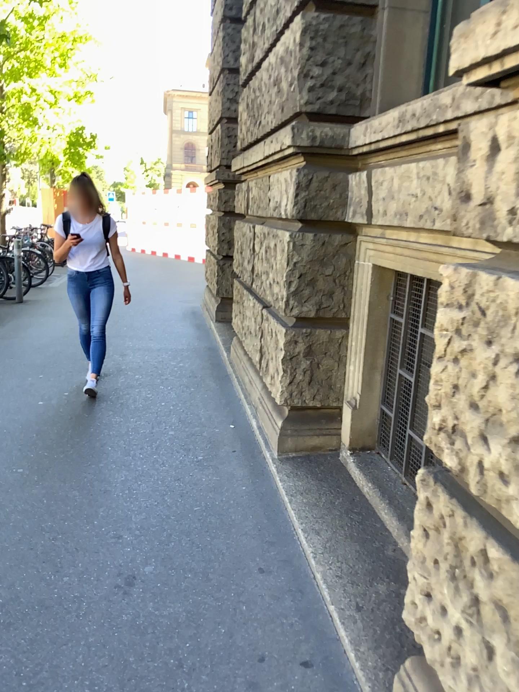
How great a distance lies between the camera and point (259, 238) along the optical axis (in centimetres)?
360

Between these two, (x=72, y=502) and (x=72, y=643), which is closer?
(x=72, y=643)

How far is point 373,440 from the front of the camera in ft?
10.1

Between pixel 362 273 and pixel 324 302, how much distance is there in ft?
0.83

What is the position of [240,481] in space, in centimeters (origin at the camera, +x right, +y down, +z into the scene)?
(-11, 72, 303)

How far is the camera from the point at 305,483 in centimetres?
292

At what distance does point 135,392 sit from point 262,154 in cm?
208

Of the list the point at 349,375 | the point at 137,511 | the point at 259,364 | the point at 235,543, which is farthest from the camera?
the point at 259,364

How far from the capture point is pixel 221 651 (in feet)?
6.14

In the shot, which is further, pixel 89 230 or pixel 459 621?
pixel 89 230

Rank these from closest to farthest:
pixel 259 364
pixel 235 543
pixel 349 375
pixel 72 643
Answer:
pixel 72 643
pixel 235 543
pixel 349 375
pixel 259 364

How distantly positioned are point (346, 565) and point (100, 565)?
0.98 metres

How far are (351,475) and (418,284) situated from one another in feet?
3.38

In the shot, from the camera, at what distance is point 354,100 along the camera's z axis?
282cm

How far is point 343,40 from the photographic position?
9.07 feet

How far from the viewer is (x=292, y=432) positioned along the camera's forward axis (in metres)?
3.23

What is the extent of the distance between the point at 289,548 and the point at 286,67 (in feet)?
8.01

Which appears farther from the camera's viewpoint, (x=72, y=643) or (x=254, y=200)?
(x=254, y=200)

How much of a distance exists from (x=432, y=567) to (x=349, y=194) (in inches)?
79.1

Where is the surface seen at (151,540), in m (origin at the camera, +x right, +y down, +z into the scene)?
(-0.47, 0.85, 2.48)

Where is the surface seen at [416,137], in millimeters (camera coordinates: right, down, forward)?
(595, -787, 2195)

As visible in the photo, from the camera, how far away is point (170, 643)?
6.23ft

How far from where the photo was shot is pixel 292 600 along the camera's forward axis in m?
2.12
